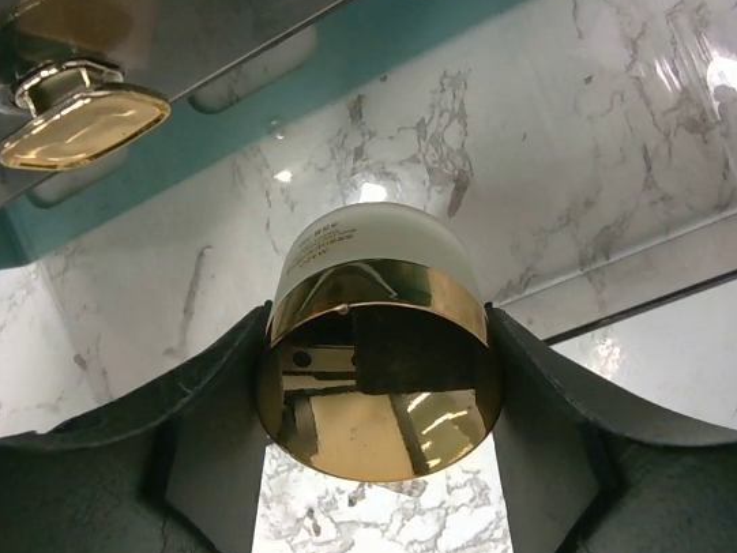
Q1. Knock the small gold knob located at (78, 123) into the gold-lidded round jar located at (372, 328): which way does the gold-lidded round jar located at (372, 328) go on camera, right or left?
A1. right

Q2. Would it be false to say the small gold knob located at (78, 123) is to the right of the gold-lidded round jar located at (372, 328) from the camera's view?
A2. yes

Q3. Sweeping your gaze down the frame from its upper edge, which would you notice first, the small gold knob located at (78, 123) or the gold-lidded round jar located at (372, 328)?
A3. the small gold knob

